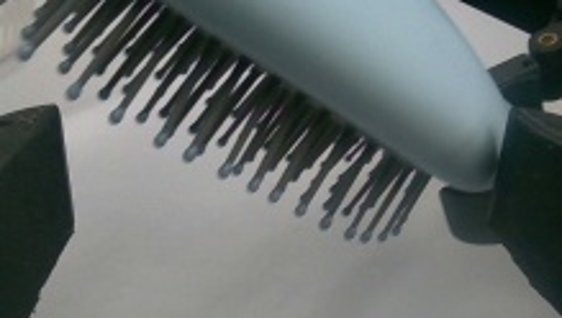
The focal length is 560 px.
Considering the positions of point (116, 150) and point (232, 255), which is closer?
point (232, 255)

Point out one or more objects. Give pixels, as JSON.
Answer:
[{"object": "dark bristles", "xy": [224, 108]}]

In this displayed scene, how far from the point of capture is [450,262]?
24.7cm

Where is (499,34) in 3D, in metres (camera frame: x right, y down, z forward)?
(0.175, -0.100, 0.460)

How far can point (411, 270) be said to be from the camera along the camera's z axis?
0.237 metres

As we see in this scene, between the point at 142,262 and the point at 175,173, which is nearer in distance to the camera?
the point at 142,262

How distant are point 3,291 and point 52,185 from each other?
2.3 cm

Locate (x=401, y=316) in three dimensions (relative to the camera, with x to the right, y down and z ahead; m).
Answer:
(0.046, 0.061, 0.216)

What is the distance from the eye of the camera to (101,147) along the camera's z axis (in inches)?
9.45

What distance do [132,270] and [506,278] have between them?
0.535 ft

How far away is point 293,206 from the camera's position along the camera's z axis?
0.805 ft

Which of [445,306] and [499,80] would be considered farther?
[445,306]

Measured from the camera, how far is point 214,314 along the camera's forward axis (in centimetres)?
19.2

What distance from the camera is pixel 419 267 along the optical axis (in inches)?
9.41

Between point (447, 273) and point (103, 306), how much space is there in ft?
0.470

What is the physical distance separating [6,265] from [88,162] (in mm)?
155

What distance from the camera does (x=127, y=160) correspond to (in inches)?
9.37

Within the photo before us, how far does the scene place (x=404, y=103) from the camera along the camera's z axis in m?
0.096
